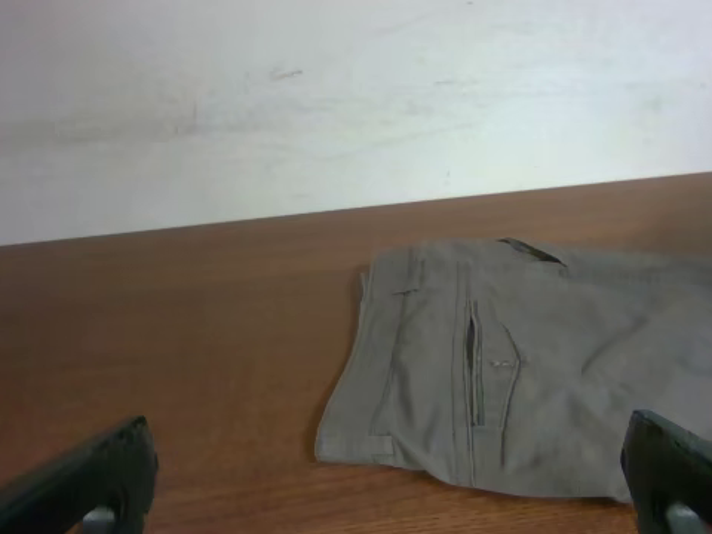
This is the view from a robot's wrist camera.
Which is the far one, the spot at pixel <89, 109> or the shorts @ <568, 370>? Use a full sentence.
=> Of the spot at pixel <89, 109> and the shorts @ <568, 370>, the more distant from the viewpoint is the spot at pixel <89, 109>.
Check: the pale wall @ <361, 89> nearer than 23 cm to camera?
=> no
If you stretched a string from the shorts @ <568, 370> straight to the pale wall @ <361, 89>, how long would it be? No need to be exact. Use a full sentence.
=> The distance separating the shorts @ <568, 370> and the pale wall @ <361, 89> is roughly 39 cm.
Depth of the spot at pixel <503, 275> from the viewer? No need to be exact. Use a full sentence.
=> The distance from the camera to the spot at pixel <503, 275> is 45 cm.
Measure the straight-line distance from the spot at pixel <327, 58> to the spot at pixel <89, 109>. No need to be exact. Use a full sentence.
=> Measured point to point, the spot at pixel <327, 58> and the spot at pixel <89, 109> are 27 cm apart.
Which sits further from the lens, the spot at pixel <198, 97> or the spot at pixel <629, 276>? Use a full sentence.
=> Comparing how far the spot at pixel <629, 276> and the spot at pixel <198, 97> are from the camera, the farther is the spot at pixel <198, 97>.
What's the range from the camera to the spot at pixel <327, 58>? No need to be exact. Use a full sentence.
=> Looking through the camera, the spot at pixel <327, 58> is about 54 cm away.
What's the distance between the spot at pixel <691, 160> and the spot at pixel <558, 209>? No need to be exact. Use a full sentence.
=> The 3D distance between the spot at pixel <691, 160> and the spot at pixel <558, 209> comes to 23 cm.
